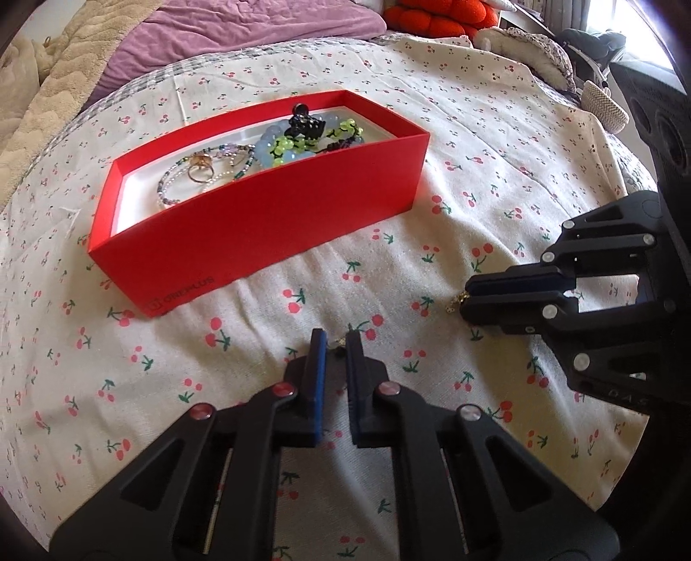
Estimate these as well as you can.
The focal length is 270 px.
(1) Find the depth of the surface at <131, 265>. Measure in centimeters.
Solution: 9.1 centimeters
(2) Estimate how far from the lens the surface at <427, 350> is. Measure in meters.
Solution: 0.121 meters
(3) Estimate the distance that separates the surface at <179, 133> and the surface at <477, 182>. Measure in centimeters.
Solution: 22.4 centimeters
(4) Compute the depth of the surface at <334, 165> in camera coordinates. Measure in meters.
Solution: 0.112 meters
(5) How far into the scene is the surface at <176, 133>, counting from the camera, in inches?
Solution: 5.2 inches
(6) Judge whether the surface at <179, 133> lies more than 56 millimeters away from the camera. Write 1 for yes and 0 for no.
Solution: 1
